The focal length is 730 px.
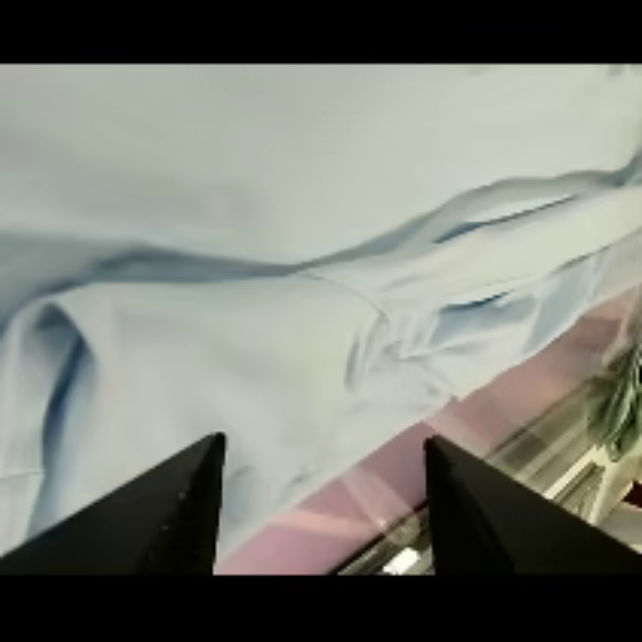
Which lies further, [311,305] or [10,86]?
[311,305]

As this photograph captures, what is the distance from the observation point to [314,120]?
11.94 inches

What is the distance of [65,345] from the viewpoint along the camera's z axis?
9.54 inches

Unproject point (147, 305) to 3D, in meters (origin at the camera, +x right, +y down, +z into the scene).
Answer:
(-0.063, -0.006, 0.266)

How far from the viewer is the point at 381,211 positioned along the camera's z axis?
366mm

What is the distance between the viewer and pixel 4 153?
0.669 feet

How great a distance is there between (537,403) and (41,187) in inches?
21.85

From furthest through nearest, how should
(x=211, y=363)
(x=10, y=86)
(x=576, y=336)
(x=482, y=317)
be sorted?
(x=576, y=336) > (x=482, y=317) > (x=211, y=363) > (x=10, y=86)

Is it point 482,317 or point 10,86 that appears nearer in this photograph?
point 10,86

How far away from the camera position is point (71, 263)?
0.767 ft

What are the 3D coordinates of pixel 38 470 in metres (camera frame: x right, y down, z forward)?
(-0.099, 0.053, 0.253)

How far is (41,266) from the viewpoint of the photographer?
22.5cm

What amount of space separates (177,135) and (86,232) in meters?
0.05

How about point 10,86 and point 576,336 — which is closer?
point 10,86

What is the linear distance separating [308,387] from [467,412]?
219 mm

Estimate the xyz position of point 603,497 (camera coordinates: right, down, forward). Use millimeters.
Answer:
(394, 246, 1028)

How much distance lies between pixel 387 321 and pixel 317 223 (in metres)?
0.10

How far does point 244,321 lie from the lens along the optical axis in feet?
1.02

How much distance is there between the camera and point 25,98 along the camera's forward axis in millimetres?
203

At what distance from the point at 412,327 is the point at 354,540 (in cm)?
14.9

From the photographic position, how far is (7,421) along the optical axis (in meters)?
0.23

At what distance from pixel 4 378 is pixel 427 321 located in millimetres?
274

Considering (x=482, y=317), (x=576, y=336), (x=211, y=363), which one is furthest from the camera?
(x=576, y=336)
